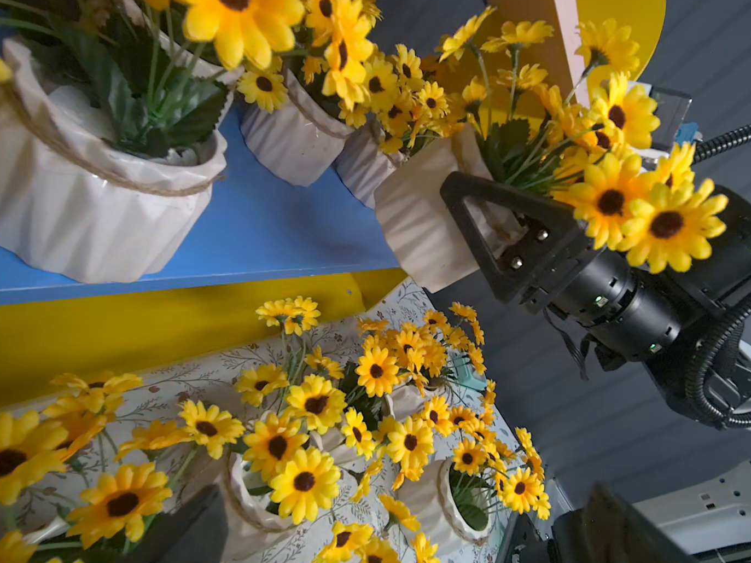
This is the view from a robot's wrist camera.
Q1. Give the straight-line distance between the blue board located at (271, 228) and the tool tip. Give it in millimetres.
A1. around 275 millimetres

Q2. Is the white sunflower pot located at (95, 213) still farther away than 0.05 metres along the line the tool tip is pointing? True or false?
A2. true

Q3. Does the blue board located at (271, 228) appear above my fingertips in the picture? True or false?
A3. true

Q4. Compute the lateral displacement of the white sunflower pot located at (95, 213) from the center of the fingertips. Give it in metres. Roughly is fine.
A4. 0.13 metres to the left

